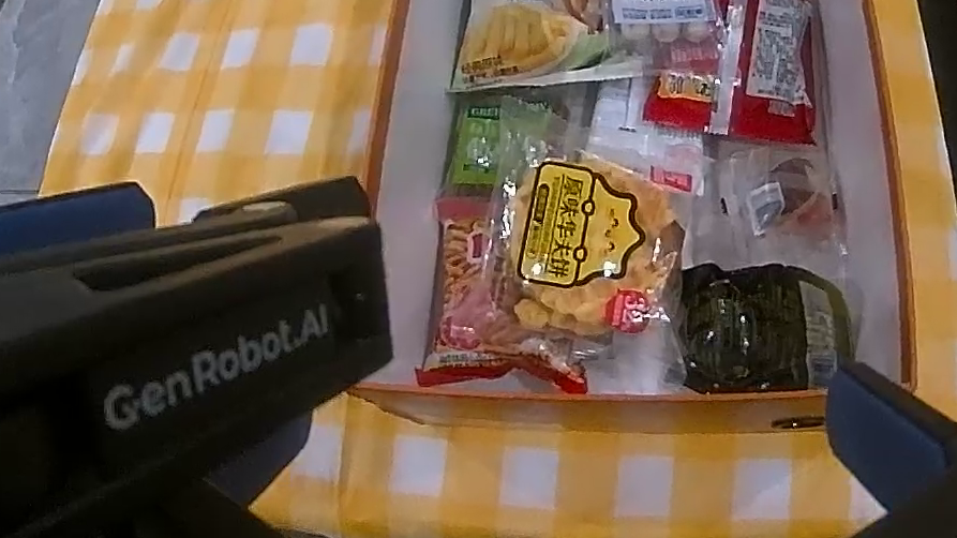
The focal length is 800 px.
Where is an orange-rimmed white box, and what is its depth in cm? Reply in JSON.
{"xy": [414, 14], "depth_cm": 37.5}
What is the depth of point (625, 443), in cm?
36.1
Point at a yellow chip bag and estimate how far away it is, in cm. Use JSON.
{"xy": [532, 14], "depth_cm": 41.4}
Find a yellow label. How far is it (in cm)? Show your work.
Location: (591, 266)
Opposite edges: (525, 218), (644, 241)
Size in pixels = sqrt((644 - 525)**2 + (241 - 218)**2) = 121 px
Physical size ~ 5.3 cm
Depth = focal length * physical size / size in pixels = 800 * 5.3 / 121 = 35.0 cm
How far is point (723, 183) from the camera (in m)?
0.381
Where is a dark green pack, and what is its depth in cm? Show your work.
Location: (762, 330)
Opposite edges: (677, 328), (851, 328)
Size in pixels = 851 - 677 = 174 px
Physical size ~ 7.8 cm
Depth = focal length * physical size / size in pixels = 800 * 7.8 / 174 = 35.9 cm
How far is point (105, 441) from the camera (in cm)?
6.2
